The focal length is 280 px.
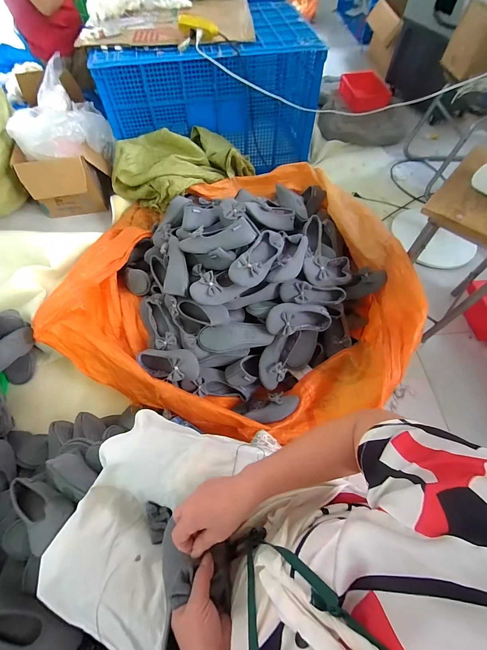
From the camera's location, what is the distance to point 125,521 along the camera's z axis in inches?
19.40

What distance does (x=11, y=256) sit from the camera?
116.8 cm

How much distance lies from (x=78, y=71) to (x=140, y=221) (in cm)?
100.0

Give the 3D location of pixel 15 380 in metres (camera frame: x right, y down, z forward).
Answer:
(-0.811, 0.198, 1.005)

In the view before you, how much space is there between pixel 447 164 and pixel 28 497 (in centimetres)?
215.9

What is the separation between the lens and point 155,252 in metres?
1.070

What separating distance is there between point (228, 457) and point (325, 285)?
25.53 inches

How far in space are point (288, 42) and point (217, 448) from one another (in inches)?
67.44

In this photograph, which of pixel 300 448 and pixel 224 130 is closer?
pixel 300 448

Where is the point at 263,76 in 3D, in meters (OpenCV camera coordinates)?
(0.096, -1.176, 1.337)

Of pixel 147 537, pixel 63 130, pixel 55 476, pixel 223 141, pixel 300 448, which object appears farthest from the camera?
pixel 223 141

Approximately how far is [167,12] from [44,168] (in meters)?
0.980

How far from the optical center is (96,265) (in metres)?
1.099

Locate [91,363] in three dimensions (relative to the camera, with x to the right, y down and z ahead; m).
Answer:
(-0.491, 0.125, 0.909)

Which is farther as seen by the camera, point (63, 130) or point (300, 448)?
point (63, 130)

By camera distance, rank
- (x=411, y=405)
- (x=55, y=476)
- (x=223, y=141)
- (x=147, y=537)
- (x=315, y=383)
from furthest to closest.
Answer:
(x=223, y=141) → (x=411, y=405) → (x=315, y=383) → (x=55, y=476) → (x=147, y=537)

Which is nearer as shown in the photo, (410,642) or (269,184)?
(410,642)

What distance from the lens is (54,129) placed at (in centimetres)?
116.3

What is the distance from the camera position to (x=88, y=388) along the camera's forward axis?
1010mm

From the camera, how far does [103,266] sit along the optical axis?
1.108 meters

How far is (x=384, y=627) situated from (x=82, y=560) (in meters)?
0.460

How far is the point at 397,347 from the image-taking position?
30.55 inches

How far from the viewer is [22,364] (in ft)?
3.317
